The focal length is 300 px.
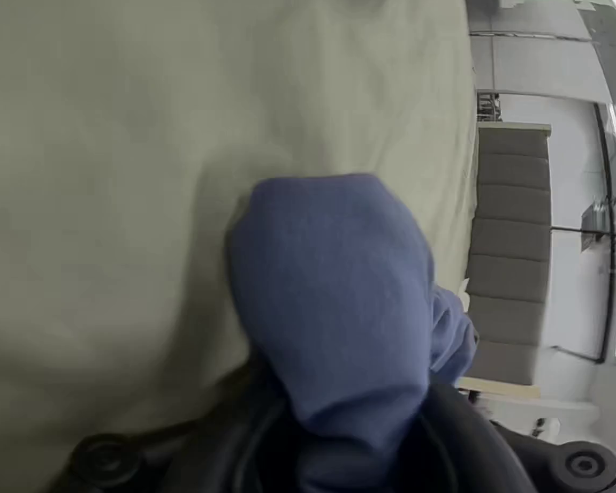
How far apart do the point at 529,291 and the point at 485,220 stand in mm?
342

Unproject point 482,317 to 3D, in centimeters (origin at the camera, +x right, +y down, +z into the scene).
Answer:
(63.8, 28.0, 99.2)

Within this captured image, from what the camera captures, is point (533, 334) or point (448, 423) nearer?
point (448, 423)

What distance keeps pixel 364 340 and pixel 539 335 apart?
117.8 centimetres

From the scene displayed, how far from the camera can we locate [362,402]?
65 millimetres

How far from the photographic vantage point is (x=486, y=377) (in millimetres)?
919

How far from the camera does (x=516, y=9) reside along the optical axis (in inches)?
89.43

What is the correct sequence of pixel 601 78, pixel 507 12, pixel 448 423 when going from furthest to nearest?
pixel 507 12, pixel 601 78, pixel 448 423

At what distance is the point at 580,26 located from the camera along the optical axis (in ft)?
5.94

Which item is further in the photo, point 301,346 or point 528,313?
point 528,313

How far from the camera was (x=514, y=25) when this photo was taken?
2243 mm

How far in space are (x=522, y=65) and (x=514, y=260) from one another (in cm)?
255.0

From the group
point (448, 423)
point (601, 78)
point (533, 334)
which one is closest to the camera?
point (448, 423)

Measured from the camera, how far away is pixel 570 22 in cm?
188.0

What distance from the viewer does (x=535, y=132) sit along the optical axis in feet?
3.46

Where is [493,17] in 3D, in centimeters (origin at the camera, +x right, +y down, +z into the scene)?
(211.5, -268.1, 240.2)

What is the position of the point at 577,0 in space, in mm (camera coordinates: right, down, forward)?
(2923, -2718, 1630)

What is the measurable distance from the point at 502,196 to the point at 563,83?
7.188 ft

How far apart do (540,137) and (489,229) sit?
1.742 feet

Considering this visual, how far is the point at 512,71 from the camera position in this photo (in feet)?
7.11

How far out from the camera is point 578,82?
5.826 feet

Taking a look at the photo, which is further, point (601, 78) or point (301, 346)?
point (601, 78)
